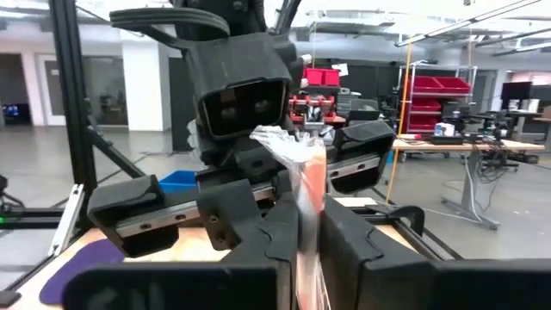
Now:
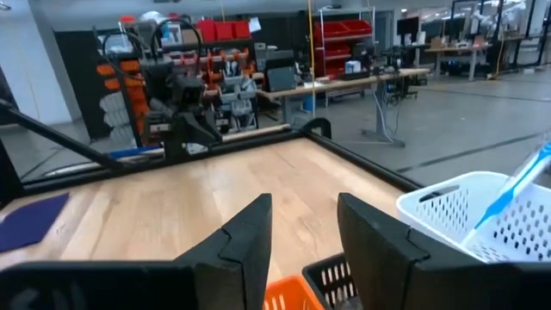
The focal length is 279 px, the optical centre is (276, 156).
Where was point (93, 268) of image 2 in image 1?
on the gripper
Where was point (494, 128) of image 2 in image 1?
out of view
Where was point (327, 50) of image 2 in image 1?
[414, 104]
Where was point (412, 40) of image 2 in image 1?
[519, 106]
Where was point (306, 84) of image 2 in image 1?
hidden
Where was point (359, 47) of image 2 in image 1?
[451, 106]
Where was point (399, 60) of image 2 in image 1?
[503, 131]
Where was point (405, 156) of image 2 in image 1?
[494, 243]
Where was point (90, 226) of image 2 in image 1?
hidden
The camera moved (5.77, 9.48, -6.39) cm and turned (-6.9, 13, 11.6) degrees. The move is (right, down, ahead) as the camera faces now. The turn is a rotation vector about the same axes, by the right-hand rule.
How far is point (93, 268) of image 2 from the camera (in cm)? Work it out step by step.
Match in image 1: it moves with the camera, so can't triangulate
Estimated depth ≈ 3.4 cm
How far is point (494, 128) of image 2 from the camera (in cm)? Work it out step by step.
Match in image 1: out of view, so can't triangulate
Estimated depth ≈ 312.8 cm
